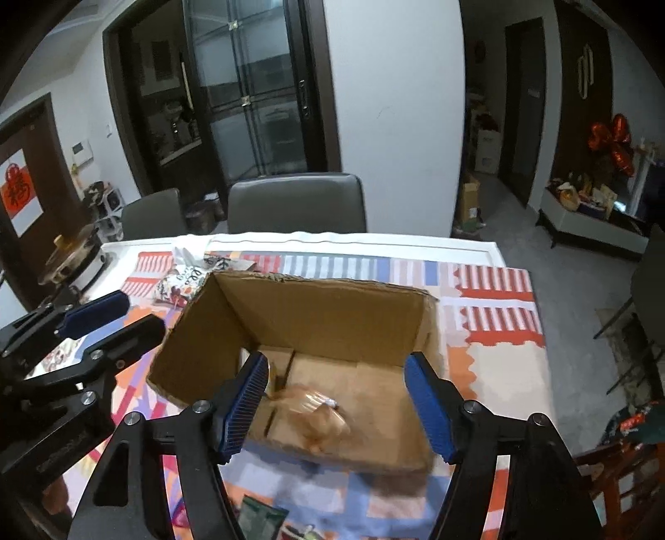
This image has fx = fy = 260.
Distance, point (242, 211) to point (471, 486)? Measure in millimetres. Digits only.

710

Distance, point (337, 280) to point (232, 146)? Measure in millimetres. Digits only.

1497

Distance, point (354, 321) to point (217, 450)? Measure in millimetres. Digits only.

211

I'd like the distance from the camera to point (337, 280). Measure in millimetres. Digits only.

238

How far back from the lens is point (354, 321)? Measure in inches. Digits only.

10.4

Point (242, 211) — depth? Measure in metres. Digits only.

0.641

